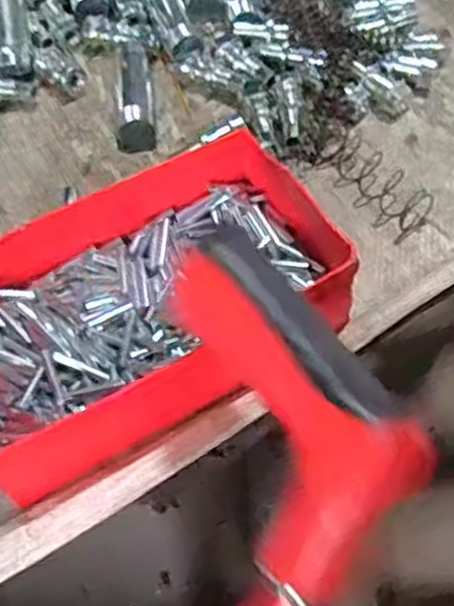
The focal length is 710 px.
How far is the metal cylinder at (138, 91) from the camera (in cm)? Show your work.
Edges: (129, 43), (137, 152)
Actual size ≈ 6.9 cm
Apparent size = √((137 - 129)² + (152 - 43)²) = 109 px
Depth = focal length × actual size / apparent size = 710 × 6.9 / 109 = 44.9 cm
